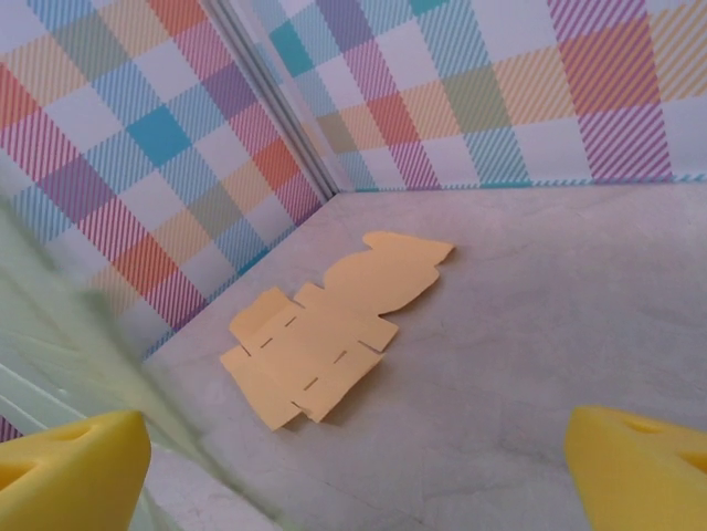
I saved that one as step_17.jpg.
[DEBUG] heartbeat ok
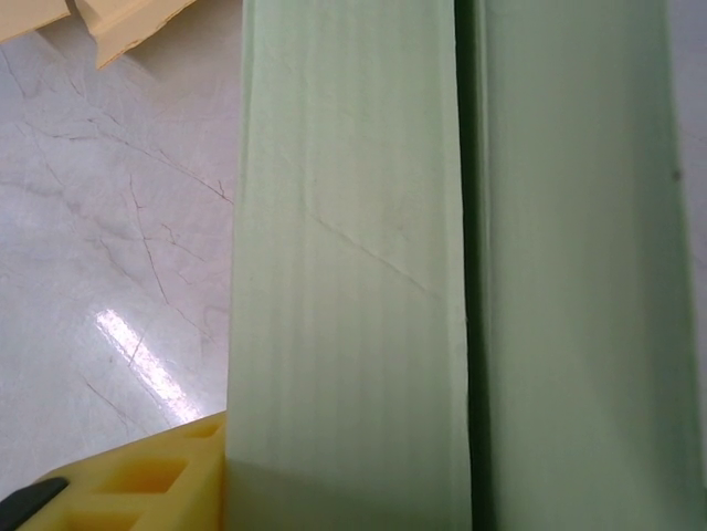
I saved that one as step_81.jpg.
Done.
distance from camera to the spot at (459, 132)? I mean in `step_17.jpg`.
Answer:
65 centimetres
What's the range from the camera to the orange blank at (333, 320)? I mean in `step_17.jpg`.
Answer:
57 centimetres
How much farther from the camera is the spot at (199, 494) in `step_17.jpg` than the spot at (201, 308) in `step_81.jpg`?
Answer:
26 centimetres
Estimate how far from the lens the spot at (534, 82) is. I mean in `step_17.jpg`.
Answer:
52 centimetres
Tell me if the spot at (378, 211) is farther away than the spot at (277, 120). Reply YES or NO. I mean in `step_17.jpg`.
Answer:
NO
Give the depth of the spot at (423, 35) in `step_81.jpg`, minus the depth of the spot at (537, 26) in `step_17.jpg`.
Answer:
-41 centimetres
